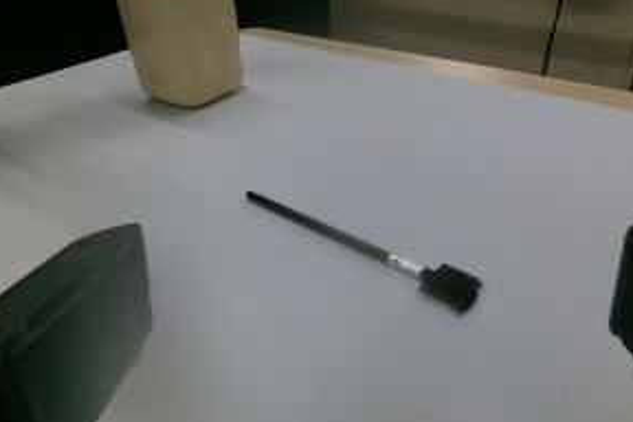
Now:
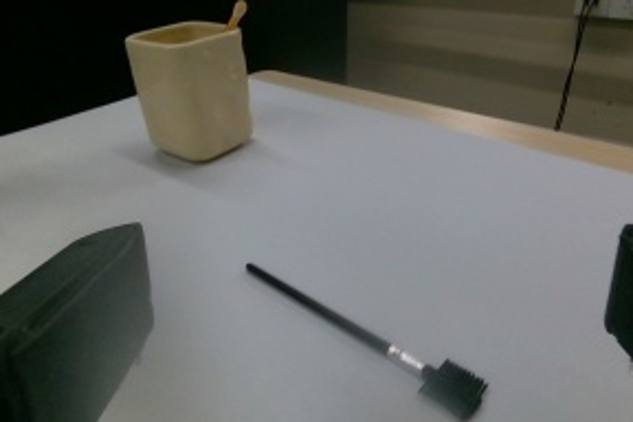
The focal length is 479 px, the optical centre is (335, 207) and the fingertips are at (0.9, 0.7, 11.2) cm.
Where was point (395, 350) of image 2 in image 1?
[395, 257]
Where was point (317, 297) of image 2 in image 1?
[317, 217]
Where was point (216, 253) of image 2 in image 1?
[214, 186]
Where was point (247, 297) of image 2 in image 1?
[247, 222]
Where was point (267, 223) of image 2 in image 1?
[263, 157]
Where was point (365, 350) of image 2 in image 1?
[366, 259]
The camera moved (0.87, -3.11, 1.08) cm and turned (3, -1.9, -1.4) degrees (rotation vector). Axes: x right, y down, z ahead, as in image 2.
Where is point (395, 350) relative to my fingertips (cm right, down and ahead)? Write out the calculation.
In image 1: (395, 257)
Lens distortion: small
Corrected for the turn = (395, 257) rotated by (-3, 1.9, 1.4) degrees = (410, 284)
Disparity in y = 284 - 350 = -66 px
Pixels from centre = 284 - 207 = 77 px
Depth = (focal length * move down - pixels from centre * move ahead) / disparity = (479 * (-3.11) - 77 * 1.08) / (-66) = (-1489.69 - 83.16) / (-66) = -1572.85 / (-66) = 23.8 cm
Right of the camera = (x - centre x) * depth / focal length = (395 - 335) * 23.8 / 479 = 3.0 cm
Down from the camera = (y - centre y) * depth / focal length = (350 - 207) * 23.8 / 479 = 7.1 cm
From the fingertips = (right, down, depth) - fingertips = (3.0, 7.1, 23.8) - (0.9, 0.7, 11.2) = (2.1, 6.4, 12.6) cm
Is that point where the fingertips would close? no
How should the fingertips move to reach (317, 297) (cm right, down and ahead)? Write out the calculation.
In image 1: (317, 217)
Lens distortion: small
Corrected for the turn = (317, 217) rotated by (-3, 1.9, 1.4) degrees = (332, 242)
Disparity in y = 242 - 297 = -55 px
Pixels from centre = 242 - 207 = 35 px
Depth = (focal length * move down - pixels from centre * move ahead) / disparity = (479 * (-3.11) - 35 * 1.08) / (-55) = (-1489.69 - 37.8) / (-55) = -1527.49 / (-55) = 27.8 cm
Right of the camera = (x - centre x) * depth / focal length = (317 - 335) * 27.8 / 479 = -1.0 cm
Down from the camera = (y - centre y) * depth / focal length = (297 - 207) * 27.8 / 479 = 5.2 cm
From the fingertips = (right, down, depth) - fingertips = (-1.0, 5.2, 27.8) - (0.9, 0.7, 11.2) = (-1.9, 4.5, 16.6) cm
Is that point where the fingertips would close? no
